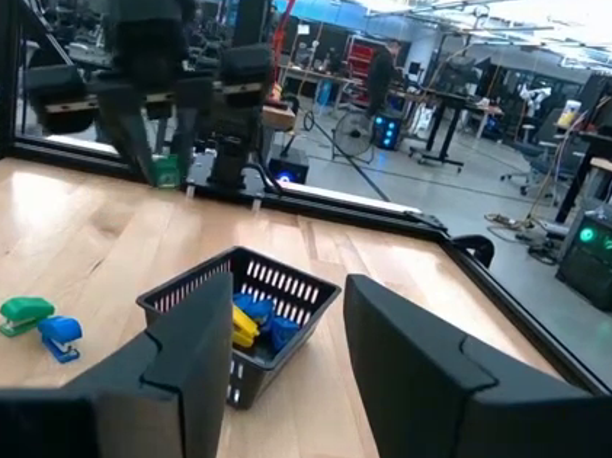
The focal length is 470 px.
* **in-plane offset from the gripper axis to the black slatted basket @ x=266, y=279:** Right 0.5 centimeters; down 16.1 centimeters.
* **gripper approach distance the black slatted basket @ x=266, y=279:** 30.7 centimeters.
